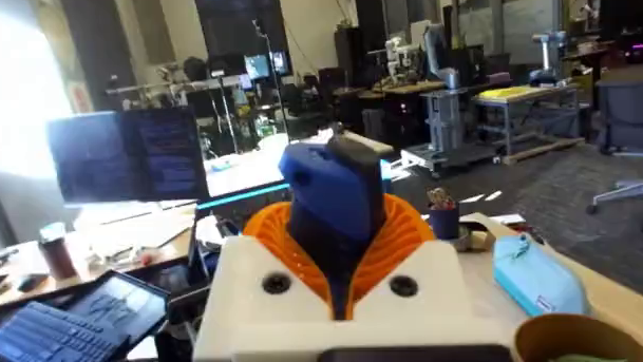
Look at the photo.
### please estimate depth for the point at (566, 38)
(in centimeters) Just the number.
504.6

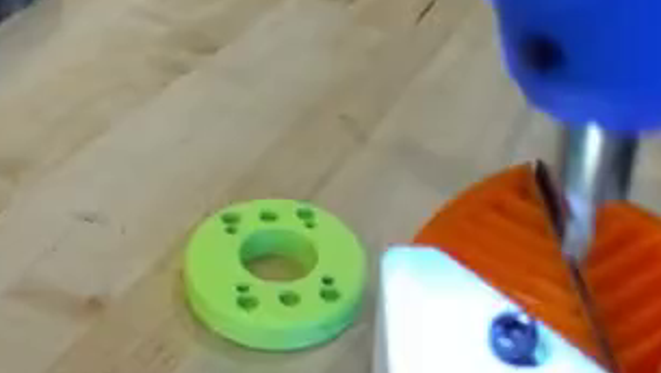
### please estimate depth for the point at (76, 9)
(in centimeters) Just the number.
60.1

